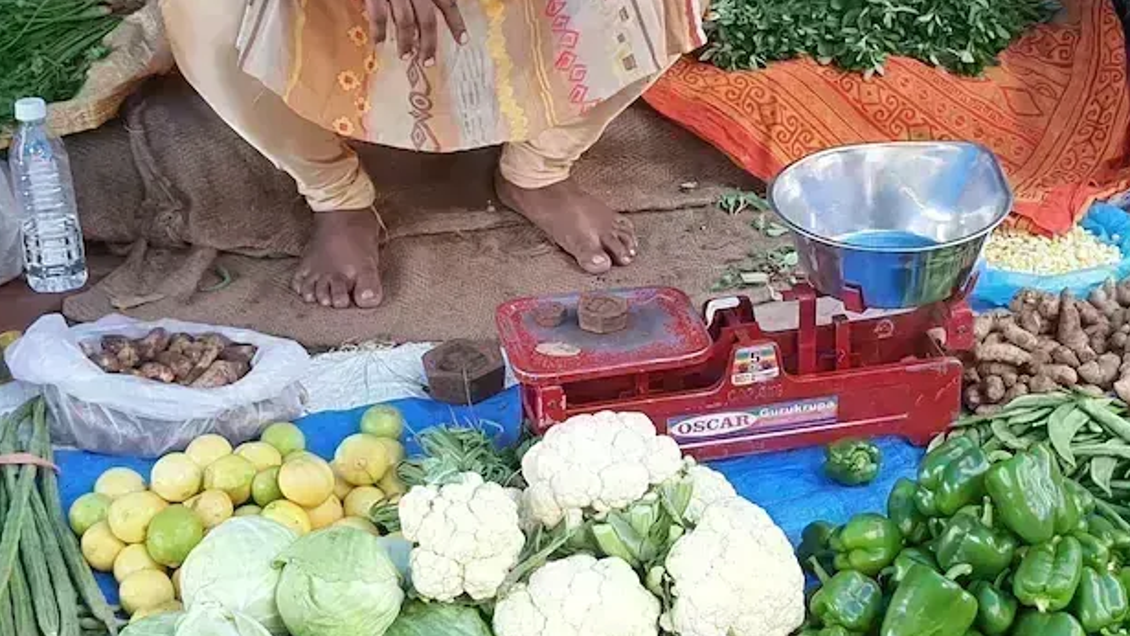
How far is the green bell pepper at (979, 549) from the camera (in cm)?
281.6
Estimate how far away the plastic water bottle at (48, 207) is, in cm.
362.9
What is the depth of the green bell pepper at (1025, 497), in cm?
285.7
